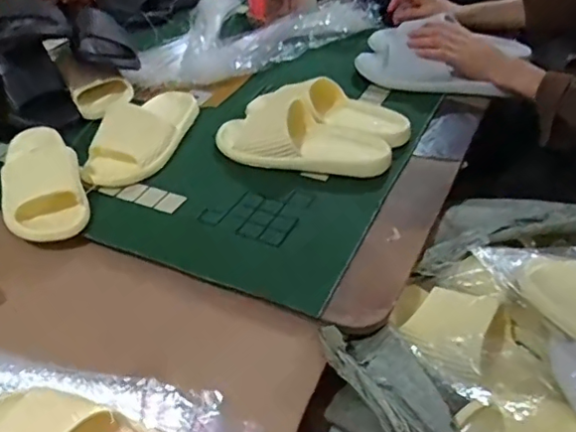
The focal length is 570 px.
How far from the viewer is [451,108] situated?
99.5cm

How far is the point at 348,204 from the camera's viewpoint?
2.375 ft

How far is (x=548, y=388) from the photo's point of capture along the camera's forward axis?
57.5 cm

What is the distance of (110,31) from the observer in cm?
99.8

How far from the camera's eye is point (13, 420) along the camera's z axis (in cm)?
45.4

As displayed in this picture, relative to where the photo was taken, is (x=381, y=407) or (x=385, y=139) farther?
(x=385, y=139)

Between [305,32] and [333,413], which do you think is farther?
[305,32]

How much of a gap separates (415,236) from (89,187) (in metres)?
0.431

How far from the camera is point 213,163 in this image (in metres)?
0.816

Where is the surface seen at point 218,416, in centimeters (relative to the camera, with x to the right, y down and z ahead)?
(-6.3, 18.3, 50.6)

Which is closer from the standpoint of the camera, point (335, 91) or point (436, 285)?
point (436, 285)

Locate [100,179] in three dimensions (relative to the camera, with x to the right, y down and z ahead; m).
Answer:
(-0.255, -0.050, 0.764)

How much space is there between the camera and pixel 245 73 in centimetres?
103.3

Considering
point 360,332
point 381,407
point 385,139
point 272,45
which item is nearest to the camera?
point 381,407

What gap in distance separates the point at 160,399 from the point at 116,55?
652 mm

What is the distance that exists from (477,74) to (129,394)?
30.18 inches

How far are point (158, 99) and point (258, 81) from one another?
0.766ft

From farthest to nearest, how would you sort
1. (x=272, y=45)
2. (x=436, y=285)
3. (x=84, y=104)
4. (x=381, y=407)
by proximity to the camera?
1. (x=272, y=45)
2. (x=84, y=104)
3. (x=436, y=285)
4. (x=381, y=407)

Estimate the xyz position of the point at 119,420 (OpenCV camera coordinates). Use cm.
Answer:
(-14.4, 17.6, 47.2)

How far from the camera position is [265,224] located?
2.328 feet

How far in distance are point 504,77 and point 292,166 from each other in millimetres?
404

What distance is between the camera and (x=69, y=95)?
2.947 ft

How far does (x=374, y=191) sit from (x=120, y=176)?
1.109 feet
